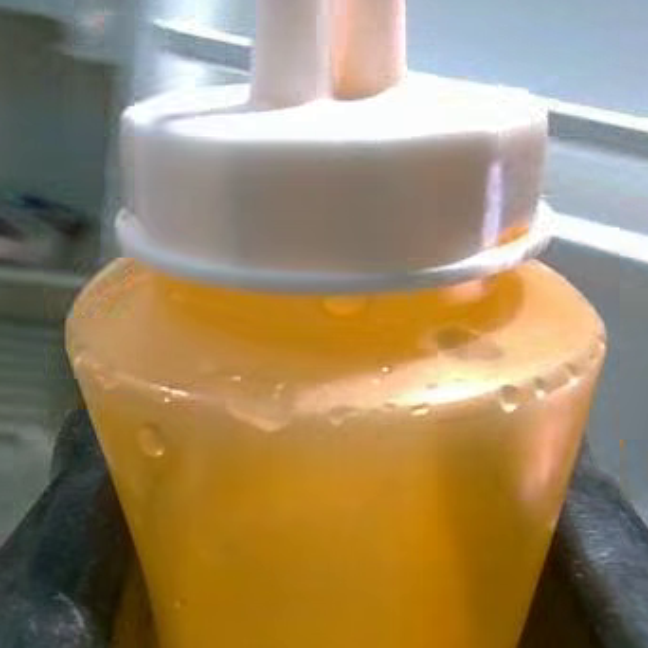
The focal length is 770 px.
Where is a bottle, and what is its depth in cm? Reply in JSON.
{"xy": [410, 429], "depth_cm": 5.5}
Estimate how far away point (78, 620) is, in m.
0.06
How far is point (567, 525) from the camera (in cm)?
6.7
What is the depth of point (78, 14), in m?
0.55
